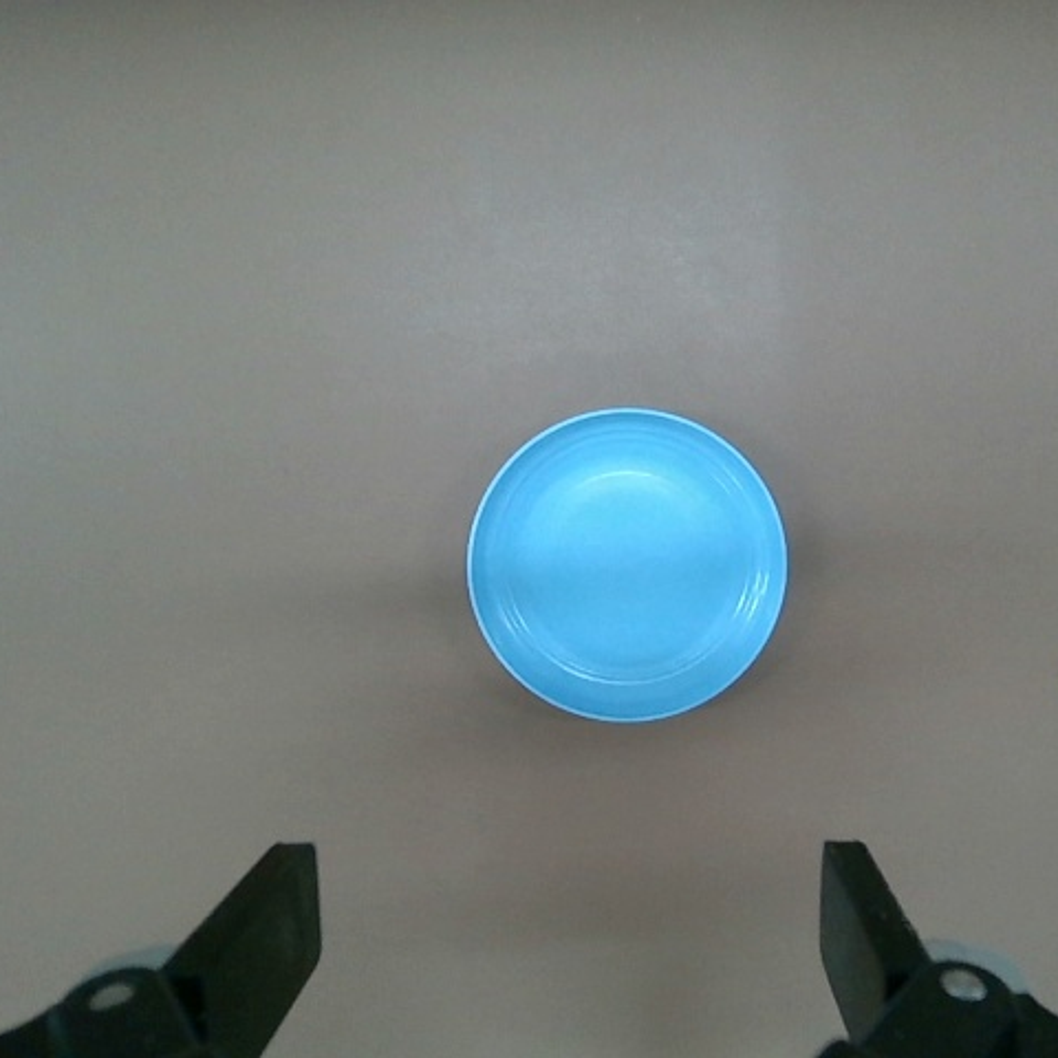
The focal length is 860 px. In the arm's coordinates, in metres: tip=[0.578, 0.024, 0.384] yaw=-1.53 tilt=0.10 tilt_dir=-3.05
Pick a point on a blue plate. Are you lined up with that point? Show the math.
Blue plate: pixel (627, 549)
Going straight down, the gripper lands at: (606, 524)
Error right in the image ≈ 0.012 m
Error up in the image ≈ -0.017 m
Image right, in the arm's axes = (cos(yaw), sin(yaw)) = (cos(-1.53), sin(-1.53)) = (0.041, -0.999)
Image up, in the arm's axes = (-sin(yaw), cos(yaw)) = (0.999, 0.041)
Move = error right × image right + error up × image up = 0.012 × (0.041, -0.999) + (-0.017) × (0.999, 0.041) = (-0.016, -0.013) m
Goal = tip + move = (0.578, 0.024) + (-0.016, -0.013) = (0.562, 0.011) m
Distance to move = √((-0.016)² + (-0.013)²) = 0.021 m
Lined up (within 0.02 m)? 0.021 ≥ 0.02, so no
